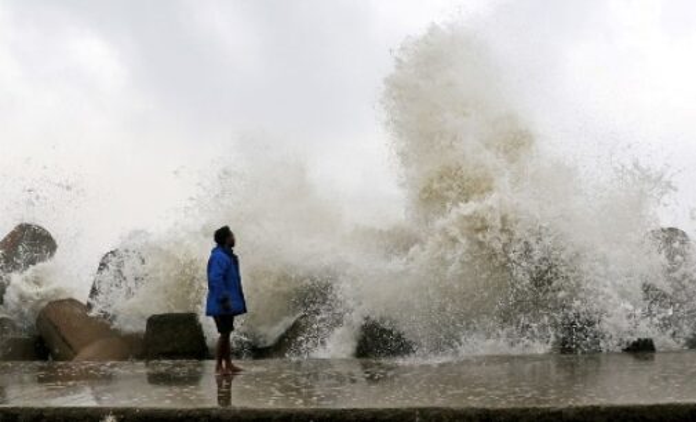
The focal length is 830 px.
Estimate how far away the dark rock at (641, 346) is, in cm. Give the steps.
Opposite edges: (622, 349), (656, 348)
Real size ≈ 30.2 cm
Size in pixels = √((656 − 622)² + (349 − 348)²) = 34 px
Distance = focal length × real size ÷ size in pixels = 830 × 30.2 ÷ 34 = 737.2 cm
